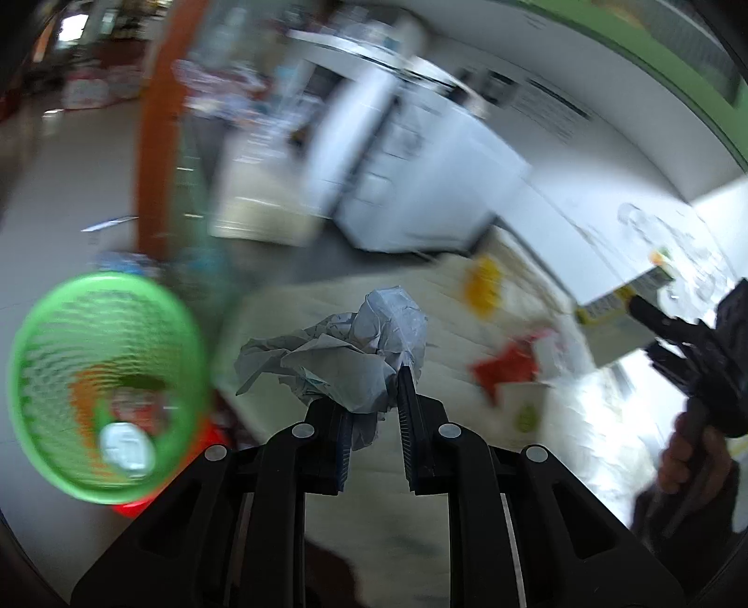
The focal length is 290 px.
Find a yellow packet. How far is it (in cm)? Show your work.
Location: (482, 281)
Edge pixels: (463, 284), (501, 289)
Span in pixels = sqrt((501 - 463)^2 + (289 - 284)^2) = 38 px
True span: about 6.5 cm
Distance from the camera = focal length * true span / span in pixels = 290 * 6.5 / 38 = 49.6 cm
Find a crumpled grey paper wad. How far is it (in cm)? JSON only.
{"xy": [346, 356], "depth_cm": 10.4}
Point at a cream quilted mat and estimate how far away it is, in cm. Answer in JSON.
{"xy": [397, 518], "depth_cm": 18.7}
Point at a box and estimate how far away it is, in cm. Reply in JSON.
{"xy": [613, 304], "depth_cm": 18.8}
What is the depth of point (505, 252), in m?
0.529
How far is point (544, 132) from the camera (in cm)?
47.7
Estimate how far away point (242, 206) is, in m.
0.289
